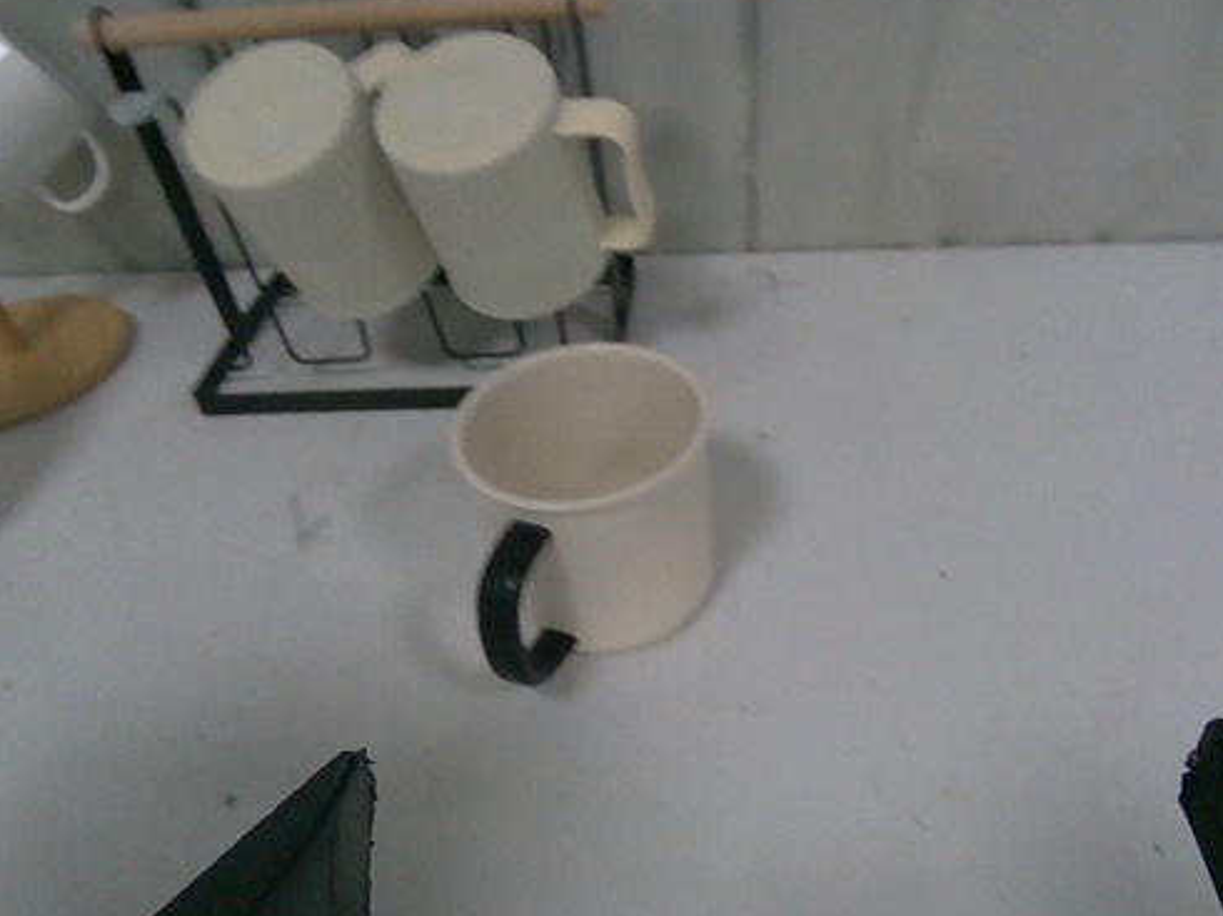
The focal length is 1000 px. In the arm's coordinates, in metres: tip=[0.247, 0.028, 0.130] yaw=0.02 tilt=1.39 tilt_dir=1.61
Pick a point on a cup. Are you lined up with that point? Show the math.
Cup: pixel (475, 128)
Where the gripper would land if it went straight down: below the image
Offset right in the image ≈ -0.087 m
Offset up in the image ≈ 0.340 m
Image right, in the arm's axes = (cos(yaw), sin(yaw)) = (cos(0.02), sin(0.02)) = (1.000, 0.020)
Image up, in the arm's axes = (-sin(yaw), cos(yaw)) = (-0.020, 1.000)
Move = offset right · image right + offset up · image up = -0.087 · (1.000, 0.020) + 0.340 · (-0.020, 1.000) = (-0.094, 0.338) m
Target = tip + move = (0.247, 0.028) + (-0.094, 0.338) = (0.153, 0.366) m
Distance to move = √((-0.094)² + 0.338²) = 0.351 m
Lined up (within 0.02 m)? 0.351 ≥ 0.02, so no
